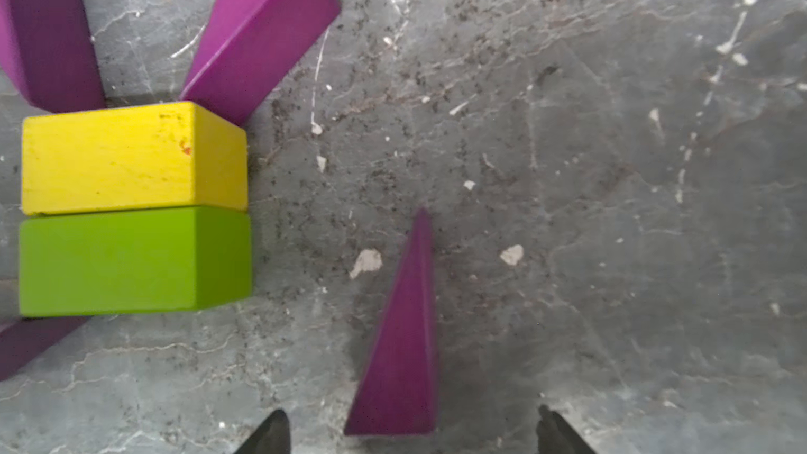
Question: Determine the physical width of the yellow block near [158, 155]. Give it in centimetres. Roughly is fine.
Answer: The width across the yellow block near [158, 155] works out to 3 centimetres.

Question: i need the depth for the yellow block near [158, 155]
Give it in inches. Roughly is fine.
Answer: The yellow block near [158, 155] has a depth from the camera of 4 inches.

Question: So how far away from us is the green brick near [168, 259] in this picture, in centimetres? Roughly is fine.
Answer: The green brick near [168, 259] sits 10 centimetres from the camera.

